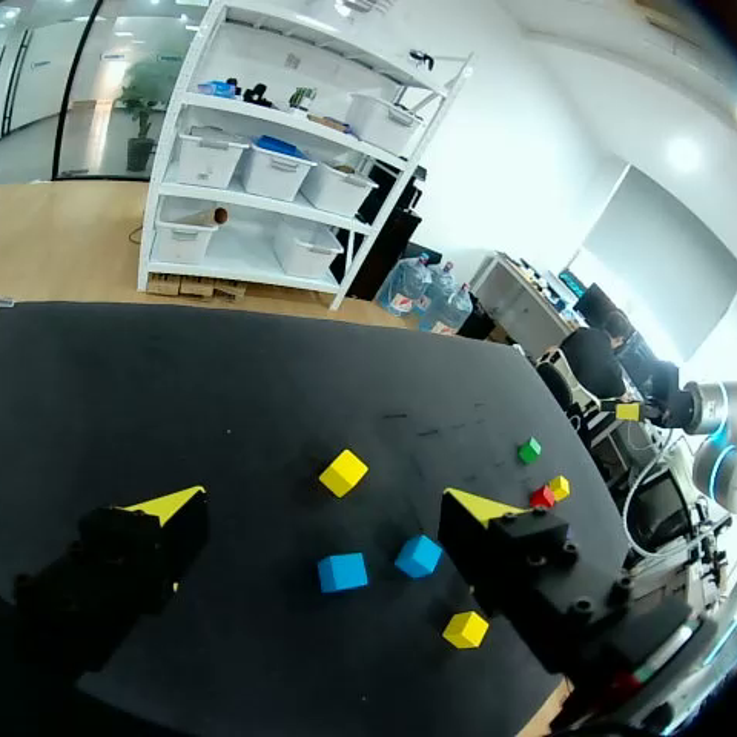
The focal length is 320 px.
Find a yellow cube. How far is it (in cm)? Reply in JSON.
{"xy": [347, 469], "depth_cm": 29.5}
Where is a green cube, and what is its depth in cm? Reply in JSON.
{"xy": [528, 452], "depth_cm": 46.7}
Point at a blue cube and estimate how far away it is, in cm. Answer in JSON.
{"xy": [419, 556], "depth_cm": 25.8}
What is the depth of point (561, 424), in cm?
65.9
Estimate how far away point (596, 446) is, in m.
1.320
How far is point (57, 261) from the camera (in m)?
1.223
